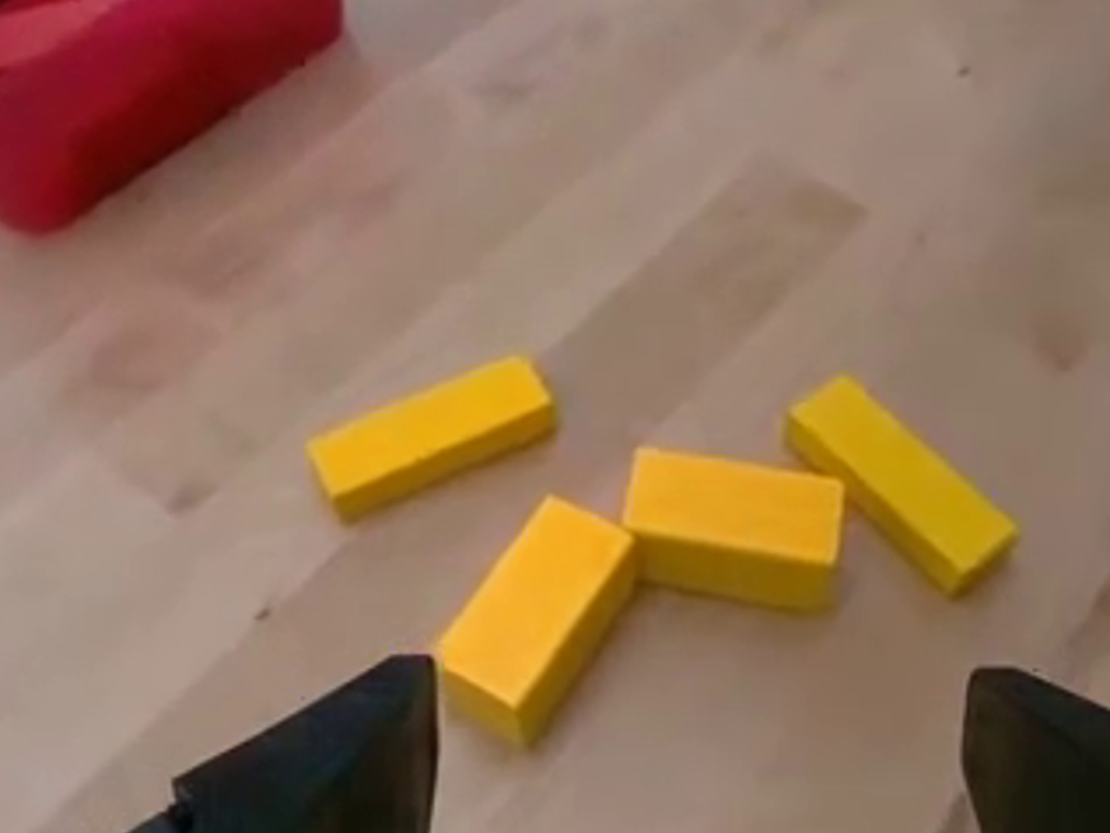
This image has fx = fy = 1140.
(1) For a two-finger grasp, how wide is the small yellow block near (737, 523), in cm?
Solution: 3.8 cm
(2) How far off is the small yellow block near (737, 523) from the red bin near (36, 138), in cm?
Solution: 27.8 cm
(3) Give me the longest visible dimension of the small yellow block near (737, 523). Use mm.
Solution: 60 mm
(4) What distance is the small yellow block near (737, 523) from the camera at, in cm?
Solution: 31.6 cm
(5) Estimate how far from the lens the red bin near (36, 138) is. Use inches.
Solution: 15.3 in
